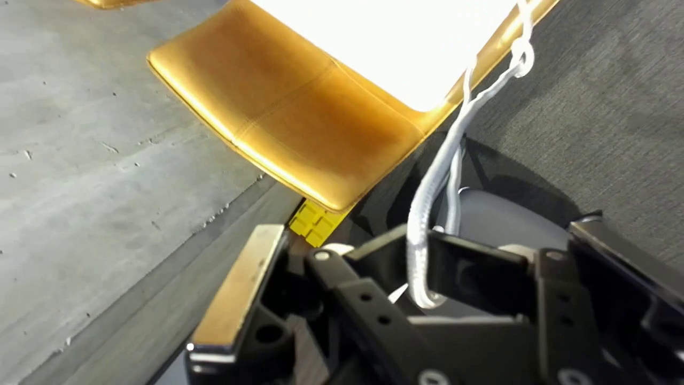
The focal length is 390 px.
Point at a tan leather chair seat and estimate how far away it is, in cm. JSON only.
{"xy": [307, 119], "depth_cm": 60.3}
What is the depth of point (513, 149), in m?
1.36
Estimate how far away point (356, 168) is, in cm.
57.1
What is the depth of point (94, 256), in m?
0.44
